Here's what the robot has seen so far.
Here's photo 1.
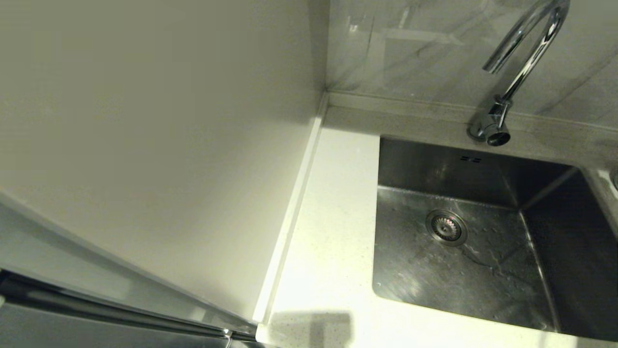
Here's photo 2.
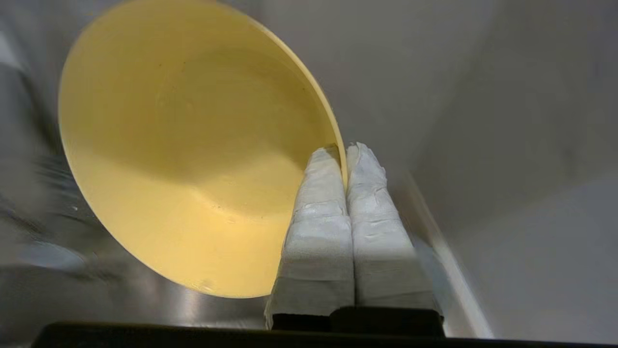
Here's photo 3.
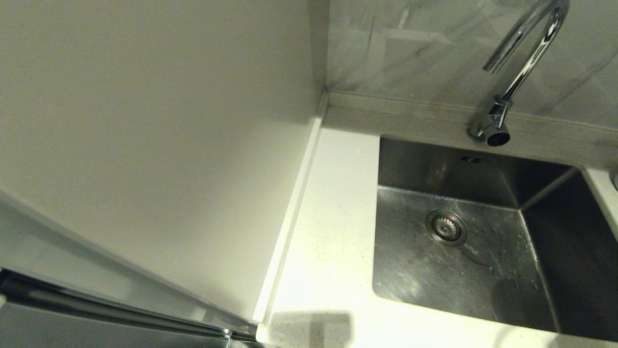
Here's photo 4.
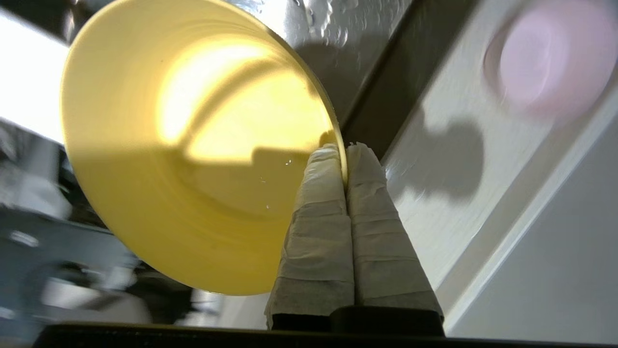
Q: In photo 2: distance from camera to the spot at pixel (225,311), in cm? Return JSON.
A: {"estimate_cm": 51.1}
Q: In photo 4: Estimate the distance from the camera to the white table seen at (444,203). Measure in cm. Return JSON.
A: {"estimate_cm": 38.7}
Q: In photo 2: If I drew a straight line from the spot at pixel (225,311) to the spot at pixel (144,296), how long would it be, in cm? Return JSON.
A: {"estimate_cm": 12.6}
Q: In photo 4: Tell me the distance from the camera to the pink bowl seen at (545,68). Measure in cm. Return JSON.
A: {"estimate_cm": 35.8}
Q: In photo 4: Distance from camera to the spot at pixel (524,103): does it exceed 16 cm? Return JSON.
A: {"estimate": true}
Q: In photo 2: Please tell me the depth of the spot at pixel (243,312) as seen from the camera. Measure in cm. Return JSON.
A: {"estimate_cm": 51.2}
